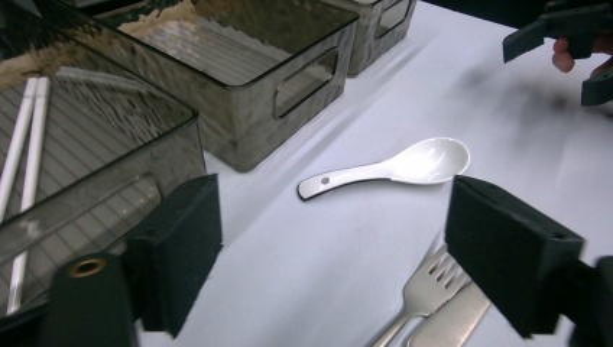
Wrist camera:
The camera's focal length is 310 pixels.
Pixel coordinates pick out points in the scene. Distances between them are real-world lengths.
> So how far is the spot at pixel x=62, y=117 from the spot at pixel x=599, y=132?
501 mm
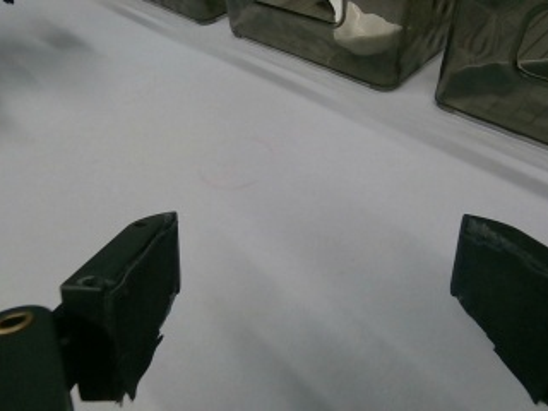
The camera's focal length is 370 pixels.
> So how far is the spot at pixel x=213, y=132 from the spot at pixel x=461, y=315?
152 mm
